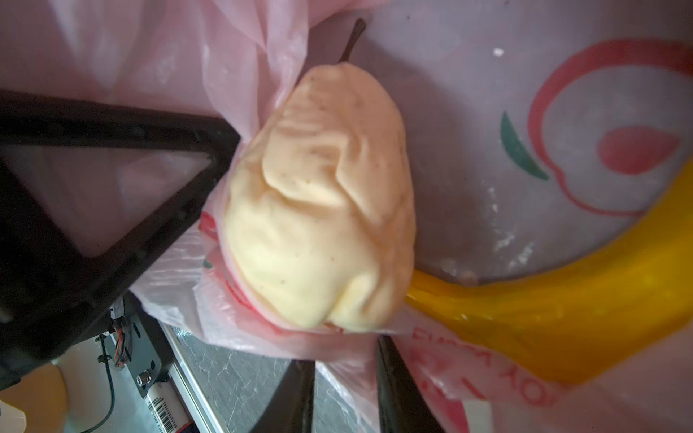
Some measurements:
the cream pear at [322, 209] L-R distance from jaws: Left 0.4 centimetres
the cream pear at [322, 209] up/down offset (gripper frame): Up 5.9 centimetres
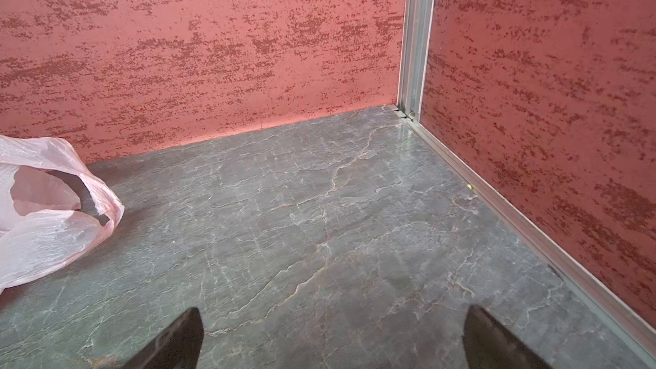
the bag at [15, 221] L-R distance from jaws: Left 27.2 centimetres
